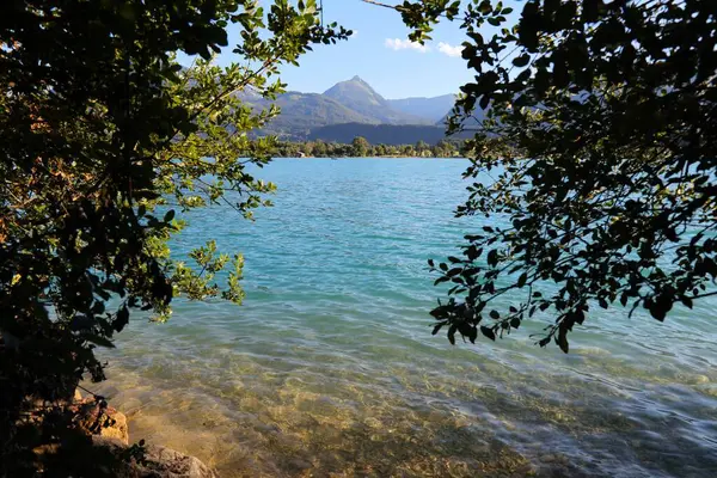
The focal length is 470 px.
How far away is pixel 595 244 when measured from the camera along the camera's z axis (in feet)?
11.6

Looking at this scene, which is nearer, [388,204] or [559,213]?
[559,213]

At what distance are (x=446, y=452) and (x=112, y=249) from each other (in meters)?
7.49

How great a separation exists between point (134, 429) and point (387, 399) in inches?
194

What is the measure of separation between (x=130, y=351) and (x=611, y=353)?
502 inches

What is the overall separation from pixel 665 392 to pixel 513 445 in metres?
4.57

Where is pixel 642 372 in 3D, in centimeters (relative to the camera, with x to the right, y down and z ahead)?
(696, 327, 1142)

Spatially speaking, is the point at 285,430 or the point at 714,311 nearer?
the point at 285,430

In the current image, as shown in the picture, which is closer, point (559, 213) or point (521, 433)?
point (559, 213)

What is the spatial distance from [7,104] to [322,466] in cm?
649

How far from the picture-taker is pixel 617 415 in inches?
370

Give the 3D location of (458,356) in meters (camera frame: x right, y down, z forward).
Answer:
(2.58, 3.05, 12.07)

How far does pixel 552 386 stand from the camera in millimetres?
10609

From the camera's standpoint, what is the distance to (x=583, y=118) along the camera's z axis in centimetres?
318

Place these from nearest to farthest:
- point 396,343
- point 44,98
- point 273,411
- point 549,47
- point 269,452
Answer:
1. point 549,47
2. point 44,98
3. point 269,452
4. point 273,411
5. point 396,343

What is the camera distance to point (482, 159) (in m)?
5.95

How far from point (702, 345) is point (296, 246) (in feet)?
65.8

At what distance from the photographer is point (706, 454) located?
8.08 meters

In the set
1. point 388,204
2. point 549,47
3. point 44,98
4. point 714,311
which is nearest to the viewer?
point 549,47

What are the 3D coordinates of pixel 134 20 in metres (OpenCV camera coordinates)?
(-0.91, -0.88, 1.89)

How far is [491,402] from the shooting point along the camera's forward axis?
9.86m

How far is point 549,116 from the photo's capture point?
423 cm

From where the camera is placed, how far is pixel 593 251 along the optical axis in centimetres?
342
